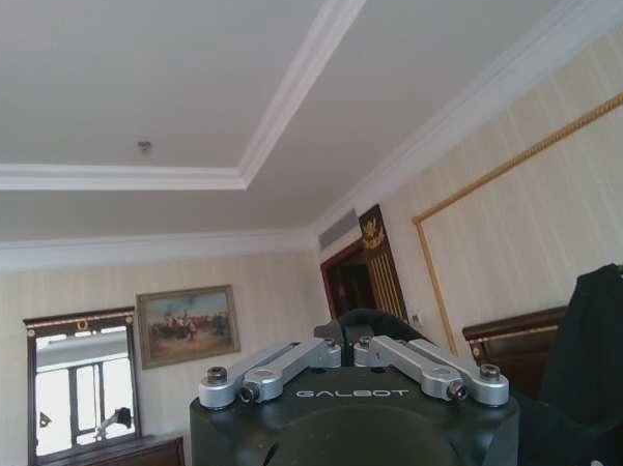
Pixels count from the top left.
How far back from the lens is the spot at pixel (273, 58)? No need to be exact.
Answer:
The spot at pixel (273, 58) is at a depth of 1.9 m.
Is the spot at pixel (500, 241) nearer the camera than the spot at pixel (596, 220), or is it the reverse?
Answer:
The nearer to the camera, of the spot at pixel (500, 241) and the spot at pixel (596, 220), is the spot at pixel (596, 220).
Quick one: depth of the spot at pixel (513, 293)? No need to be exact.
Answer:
The camera sees the spot at pixel (513, 293) at a depth of 2.2 m.
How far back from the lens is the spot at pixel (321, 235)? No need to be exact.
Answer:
The spot at pixel (321, 235) has a depth from the camera of 4.0 m.
